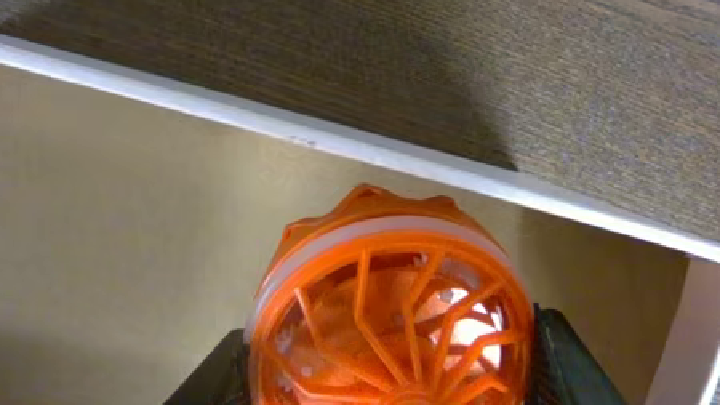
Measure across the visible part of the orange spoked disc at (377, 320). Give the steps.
Real span ≈ 4.8 cm
Endpoints: (250, 320), (532, 320)
Span in the image = 532 − 250 = 282 px
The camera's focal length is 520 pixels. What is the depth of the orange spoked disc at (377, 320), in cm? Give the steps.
Distance from the camera = focal length × real span ÷ span in the image = 520 × 4.8 ÷ 282 = 8.9 cm
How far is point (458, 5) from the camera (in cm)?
17.6
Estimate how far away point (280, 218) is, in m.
0.181
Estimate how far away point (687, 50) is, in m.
0.182
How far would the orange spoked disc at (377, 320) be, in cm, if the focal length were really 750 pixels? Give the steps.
Distance from the camera = focal length × real span ÷ span in the image = 750 × 4.8 ÷ 282 = 12.8 cm
